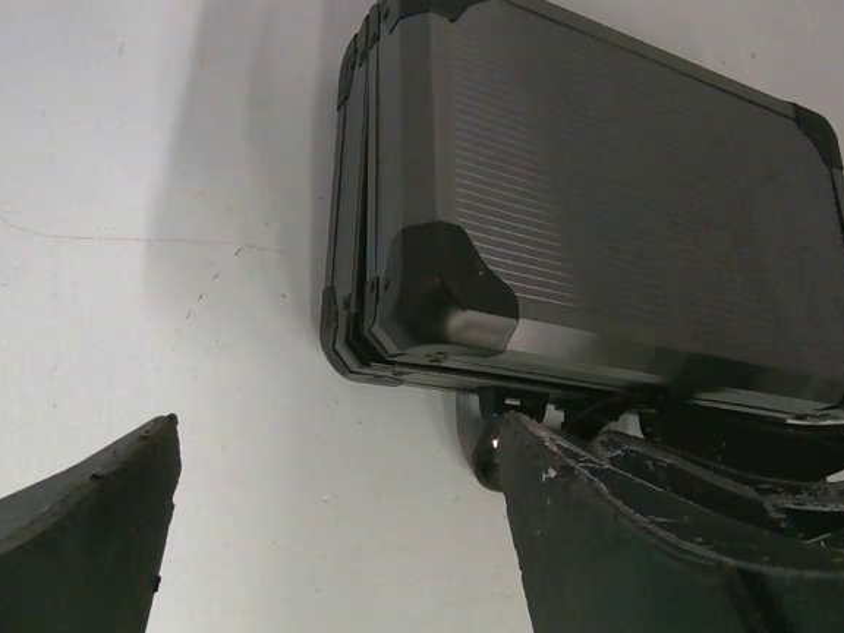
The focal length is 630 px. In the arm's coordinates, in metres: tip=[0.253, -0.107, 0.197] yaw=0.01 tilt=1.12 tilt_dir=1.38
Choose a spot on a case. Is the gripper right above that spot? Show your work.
Case: pixel (595, 230)
Spot straight below the gripper: (199, 462)
Error right in the image ≈ 0.178 m
Error up in the image ≈ 0.114 m
Image right, in the arm's axes = (cos(yaw), sin(yaw)) = (cos(0.01), sin(0.01)) = (1.000, 0.010)
Image up, in the arm's axes = (-sin(yaw), cos(yaw)) = (-0.010, 1.000)
Move = error right * image right + error up * image up = 0.178 * (1.000, 0.010) + 0.114 * (-0.010, 1.000) = (0.177, 0.116) m
New position = tip + move = (0.253, -0.107) + (0.177, 0.116) = (0.430, 0.009) m
Distance to move = sqrt(0.177^2 + 0.116^2) = 0.212 m
Lined up (within 0.02 m)? 0.212 >= 0.02, so no
